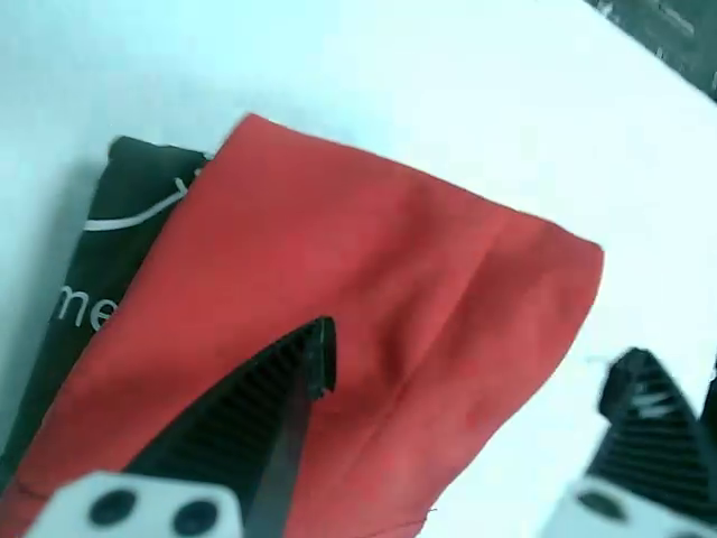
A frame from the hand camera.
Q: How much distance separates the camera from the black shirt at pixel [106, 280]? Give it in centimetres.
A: Roughly 18.9 centimetres from the viewpoint.
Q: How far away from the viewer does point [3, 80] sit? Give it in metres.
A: Close to 0.212 metres.
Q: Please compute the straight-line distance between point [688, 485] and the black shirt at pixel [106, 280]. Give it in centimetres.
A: It comes to 18.6 centimetres.
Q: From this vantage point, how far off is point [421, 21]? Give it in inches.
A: 11.4 inches, roughly.
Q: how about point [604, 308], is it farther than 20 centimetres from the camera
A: Yes
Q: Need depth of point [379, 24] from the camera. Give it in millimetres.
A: About 280 millimetres.
